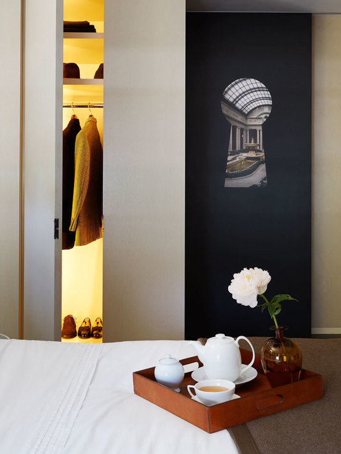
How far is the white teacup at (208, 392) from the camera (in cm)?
113.7
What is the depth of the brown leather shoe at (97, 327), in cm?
326.2
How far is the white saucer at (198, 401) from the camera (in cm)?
112.0
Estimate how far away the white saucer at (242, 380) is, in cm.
127.1
